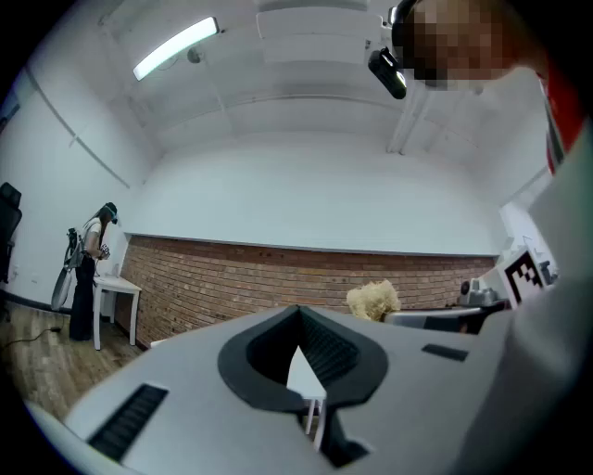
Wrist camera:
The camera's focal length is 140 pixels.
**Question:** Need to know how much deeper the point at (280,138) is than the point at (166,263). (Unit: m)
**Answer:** 0.40

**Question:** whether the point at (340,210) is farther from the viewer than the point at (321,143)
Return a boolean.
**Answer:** false

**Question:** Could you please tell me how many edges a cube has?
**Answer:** A cube has twelve edges.

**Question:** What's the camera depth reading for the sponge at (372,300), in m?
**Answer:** 0.13

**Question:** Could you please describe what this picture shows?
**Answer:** A fisheye view past a gripper shows a room with a white and brick wall, a person standing by a small white table on the left, and another person close by at the upper right.

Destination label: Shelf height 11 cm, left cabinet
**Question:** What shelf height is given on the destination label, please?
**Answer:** 11 cm

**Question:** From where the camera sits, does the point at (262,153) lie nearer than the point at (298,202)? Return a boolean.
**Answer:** false

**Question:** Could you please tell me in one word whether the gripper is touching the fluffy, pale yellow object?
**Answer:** No

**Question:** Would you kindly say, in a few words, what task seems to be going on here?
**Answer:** Unclear, possibly recording a gripper demonstration

